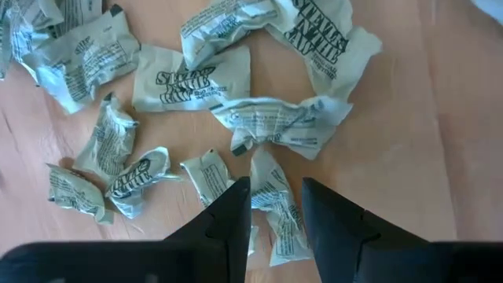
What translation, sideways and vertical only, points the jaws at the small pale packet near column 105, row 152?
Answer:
9.1 cm left, 0.3 cm up.
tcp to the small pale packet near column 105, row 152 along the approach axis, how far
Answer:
3.2 cm.
